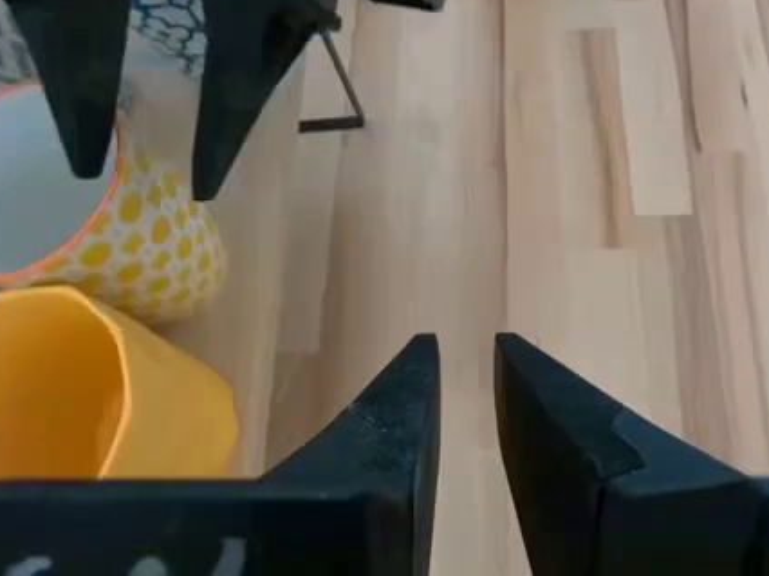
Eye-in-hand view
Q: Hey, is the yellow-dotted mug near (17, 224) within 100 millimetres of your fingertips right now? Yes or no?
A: no
